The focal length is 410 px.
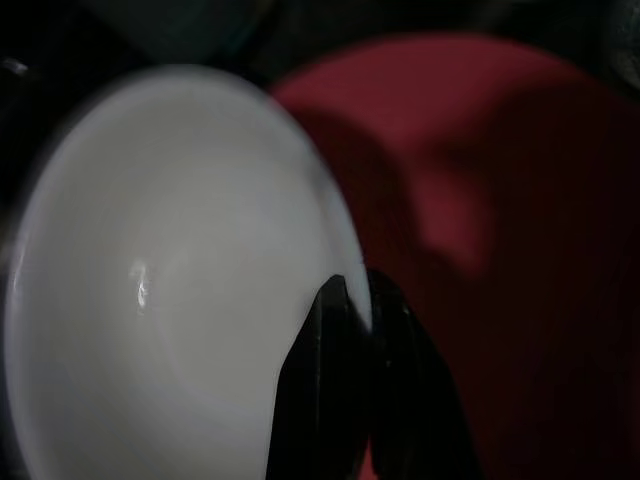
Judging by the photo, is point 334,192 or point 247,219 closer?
point 334,192

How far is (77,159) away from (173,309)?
63 millimetres

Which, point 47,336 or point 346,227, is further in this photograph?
point 47,336

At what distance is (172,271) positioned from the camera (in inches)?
6.11

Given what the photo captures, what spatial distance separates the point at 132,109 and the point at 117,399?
0.110 meters

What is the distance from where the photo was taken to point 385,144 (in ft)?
0.508

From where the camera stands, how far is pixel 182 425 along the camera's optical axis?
0.151 meters

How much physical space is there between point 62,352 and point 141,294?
0.035 m

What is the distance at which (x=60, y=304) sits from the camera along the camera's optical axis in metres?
0.155

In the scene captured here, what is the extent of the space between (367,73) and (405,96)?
19mm

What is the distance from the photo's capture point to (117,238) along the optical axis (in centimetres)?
15.5

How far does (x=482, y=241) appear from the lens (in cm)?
13.3

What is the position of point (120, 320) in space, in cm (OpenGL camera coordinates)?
(-8.1, -3.4, -16.2)

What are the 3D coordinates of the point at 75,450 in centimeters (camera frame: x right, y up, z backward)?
(-8.7, -7.6, -14.2)

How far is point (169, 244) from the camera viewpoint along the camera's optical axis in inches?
6.05

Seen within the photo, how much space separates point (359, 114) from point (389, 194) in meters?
0.034

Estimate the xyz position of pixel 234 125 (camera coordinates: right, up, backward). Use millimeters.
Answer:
(-24, 30, -110)

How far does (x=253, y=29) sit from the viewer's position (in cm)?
30.6

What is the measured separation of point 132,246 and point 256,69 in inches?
7.75

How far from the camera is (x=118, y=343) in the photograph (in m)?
0.161

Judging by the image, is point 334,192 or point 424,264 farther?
point 424,264
